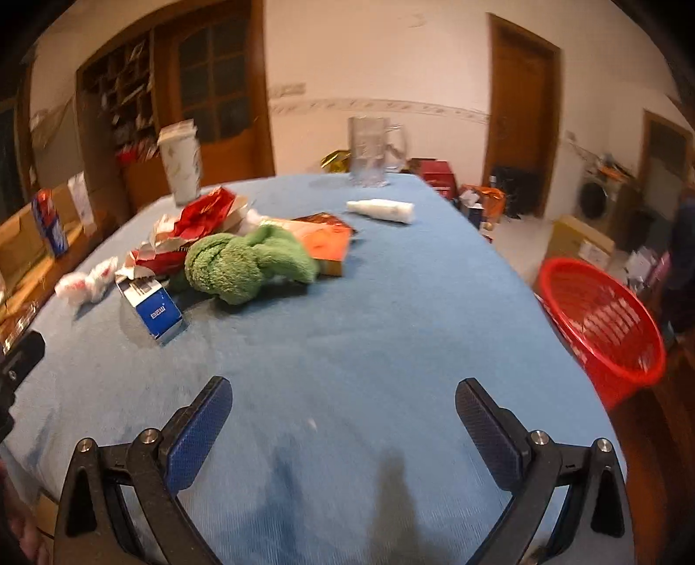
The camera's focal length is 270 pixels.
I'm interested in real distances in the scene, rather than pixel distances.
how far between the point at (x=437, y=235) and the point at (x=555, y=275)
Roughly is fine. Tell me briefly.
7 in
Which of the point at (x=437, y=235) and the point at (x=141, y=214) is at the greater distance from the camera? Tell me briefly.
The point at (x=141, y=214) is more distant.
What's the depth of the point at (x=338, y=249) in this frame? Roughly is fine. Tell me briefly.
The point at (x=338, y=249) sits about 10 in away.
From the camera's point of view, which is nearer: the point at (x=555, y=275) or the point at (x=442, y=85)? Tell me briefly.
The point at (x=555, y=275) is the nearer one.
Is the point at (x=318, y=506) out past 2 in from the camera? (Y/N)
Y.
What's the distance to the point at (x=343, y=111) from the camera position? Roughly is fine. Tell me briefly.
Close to 71 in.
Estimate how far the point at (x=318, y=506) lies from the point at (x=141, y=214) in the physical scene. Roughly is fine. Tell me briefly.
Best guess: 28 in.
